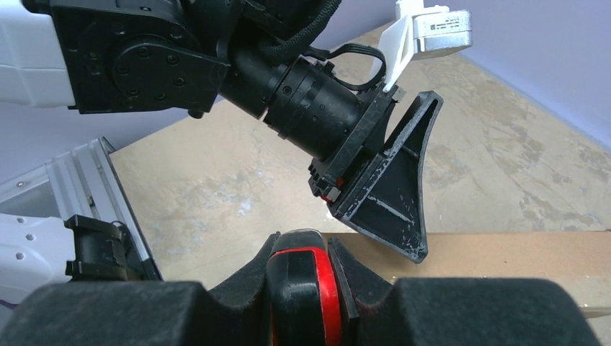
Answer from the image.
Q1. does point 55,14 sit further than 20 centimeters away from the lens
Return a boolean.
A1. False

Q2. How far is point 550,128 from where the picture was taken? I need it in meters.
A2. About 0.557 meters.

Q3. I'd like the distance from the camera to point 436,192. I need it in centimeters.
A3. About 49.2 centimeters.

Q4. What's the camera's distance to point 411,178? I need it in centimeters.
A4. About 21.2 centimeters.

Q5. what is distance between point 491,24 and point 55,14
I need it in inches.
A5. About 28.2 inches.

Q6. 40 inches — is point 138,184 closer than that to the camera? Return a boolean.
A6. True

